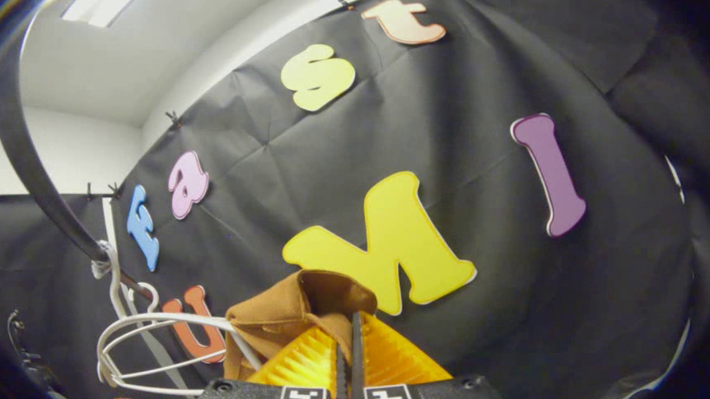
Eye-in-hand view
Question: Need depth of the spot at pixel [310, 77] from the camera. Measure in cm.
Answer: 68.1 centimetres

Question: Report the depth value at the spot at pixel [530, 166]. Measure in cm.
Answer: 44.3 centimetres

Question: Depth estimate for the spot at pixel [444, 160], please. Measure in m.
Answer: 0.511 metres

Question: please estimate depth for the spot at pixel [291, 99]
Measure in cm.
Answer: 69.1 centimetres

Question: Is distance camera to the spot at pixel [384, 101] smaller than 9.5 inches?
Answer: no

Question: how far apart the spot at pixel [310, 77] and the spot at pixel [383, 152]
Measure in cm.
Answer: 35.6 centimetres

